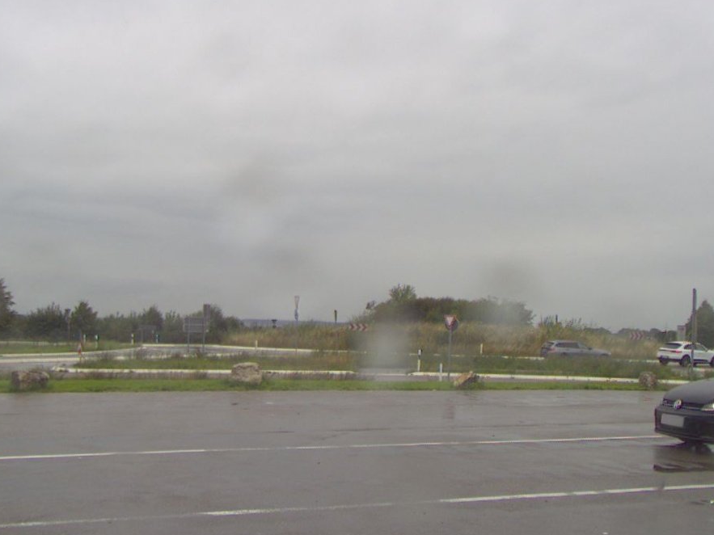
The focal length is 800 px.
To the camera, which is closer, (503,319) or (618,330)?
(618,330)

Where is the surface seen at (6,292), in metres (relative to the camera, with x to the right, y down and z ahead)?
(-26.78, 1.75, 58.30)

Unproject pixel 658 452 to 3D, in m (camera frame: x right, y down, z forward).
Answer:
(3.80, 2.29, 10.48)

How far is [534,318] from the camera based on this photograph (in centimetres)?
7975

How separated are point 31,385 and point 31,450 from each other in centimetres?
847

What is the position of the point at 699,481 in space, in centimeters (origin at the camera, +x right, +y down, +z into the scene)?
(348, 212, 846)

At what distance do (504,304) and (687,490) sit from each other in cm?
7075

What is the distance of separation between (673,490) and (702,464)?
177cm

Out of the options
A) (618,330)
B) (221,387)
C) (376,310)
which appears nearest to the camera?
(221,387)

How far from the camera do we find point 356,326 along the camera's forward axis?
6139cm

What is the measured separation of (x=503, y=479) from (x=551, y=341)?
4764 cm

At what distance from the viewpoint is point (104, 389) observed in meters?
16.5

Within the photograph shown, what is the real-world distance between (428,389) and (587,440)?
7.61 metres

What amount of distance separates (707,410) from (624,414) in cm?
394

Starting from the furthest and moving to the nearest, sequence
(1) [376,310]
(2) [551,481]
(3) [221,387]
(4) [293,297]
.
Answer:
(1) [376,310], (4) [293,297], (3) [221,387], (2) [551,481]

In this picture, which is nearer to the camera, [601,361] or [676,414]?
[676,414]

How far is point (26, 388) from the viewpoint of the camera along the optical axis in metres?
16.8

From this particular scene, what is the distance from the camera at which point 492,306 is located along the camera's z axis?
7795cm

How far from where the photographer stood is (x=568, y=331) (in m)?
64.6

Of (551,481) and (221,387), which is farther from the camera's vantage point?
(221,387)

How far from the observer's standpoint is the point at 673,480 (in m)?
8.50

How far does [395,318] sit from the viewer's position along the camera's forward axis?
7213 centimetres

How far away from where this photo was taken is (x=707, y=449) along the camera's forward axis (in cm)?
1087
